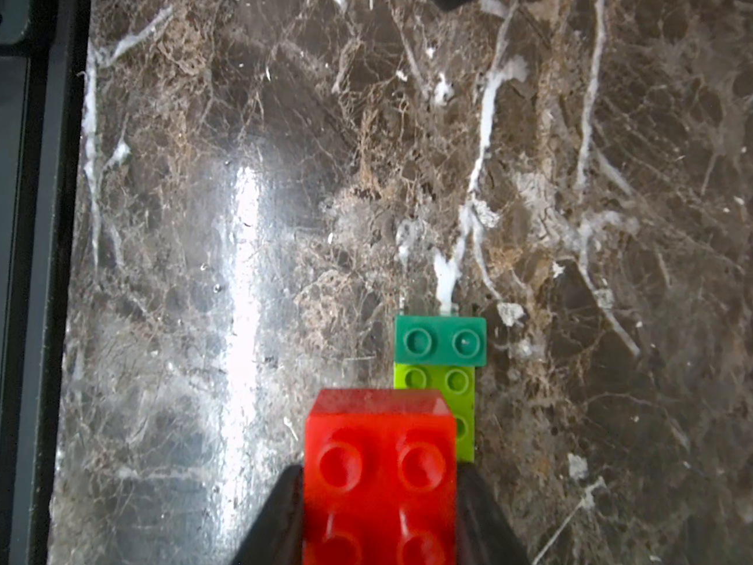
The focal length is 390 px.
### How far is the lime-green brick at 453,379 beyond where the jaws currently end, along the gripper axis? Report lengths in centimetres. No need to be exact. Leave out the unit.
5

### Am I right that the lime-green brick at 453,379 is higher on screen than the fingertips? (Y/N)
Y

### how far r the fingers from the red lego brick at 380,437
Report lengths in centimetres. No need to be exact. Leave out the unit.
2

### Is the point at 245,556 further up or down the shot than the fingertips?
down

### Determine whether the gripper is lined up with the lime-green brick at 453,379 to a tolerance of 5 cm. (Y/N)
Y

